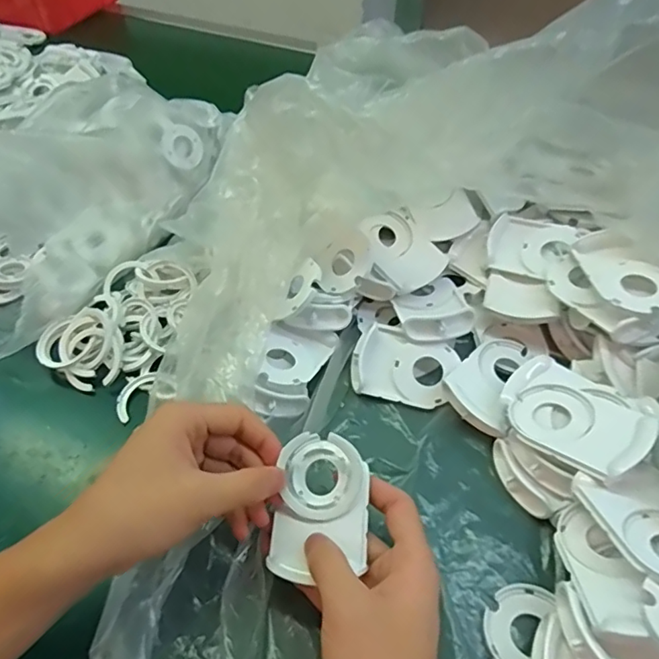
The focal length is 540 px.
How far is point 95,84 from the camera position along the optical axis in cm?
58.2

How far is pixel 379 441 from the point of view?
0.41 metres

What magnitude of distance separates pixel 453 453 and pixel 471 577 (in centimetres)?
8.4

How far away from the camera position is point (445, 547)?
0.36m

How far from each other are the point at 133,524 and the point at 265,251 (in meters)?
0.22

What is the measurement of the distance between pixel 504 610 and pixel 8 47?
856 millimetres

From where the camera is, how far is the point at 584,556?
321mm

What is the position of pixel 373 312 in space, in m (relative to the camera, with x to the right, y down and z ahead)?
(0.038, -0.016, 0.477)

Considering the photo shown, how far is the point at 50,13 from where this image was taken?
892 mm

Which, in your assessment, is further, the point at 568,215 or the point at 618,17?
the point at 568,215

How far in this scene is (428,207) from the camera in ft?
1.62

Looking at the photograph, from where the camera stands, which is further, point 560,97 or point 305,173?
point 305,173

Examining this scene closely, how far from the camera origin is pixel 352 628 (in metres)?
0.26

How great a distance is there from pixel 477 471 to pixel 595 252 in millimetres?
196

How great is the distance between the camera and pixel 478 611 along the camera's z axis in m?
0.33

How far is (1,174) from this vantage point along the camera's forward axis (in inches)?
17.92

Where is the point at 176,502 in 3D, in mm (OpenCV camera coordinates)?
(-79, 89, 275)

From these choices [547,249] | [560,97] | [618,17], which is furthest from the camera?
[547,249]

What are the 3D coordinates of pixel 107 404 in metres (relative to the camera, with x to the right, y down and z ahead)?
(-0.175, 0.059, 0.416)

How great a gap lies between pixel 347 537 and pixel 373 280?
20.9cm

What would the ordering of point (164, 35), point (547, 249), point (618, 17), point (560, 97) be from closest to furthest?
1. point (618, 17)
2. point (560, 97)
3. point (547, 249)
4. point (164, 35)

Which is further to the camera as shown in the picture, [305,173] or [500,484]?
[305,173]

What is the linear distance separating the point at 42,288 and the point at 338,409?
0.872 feet
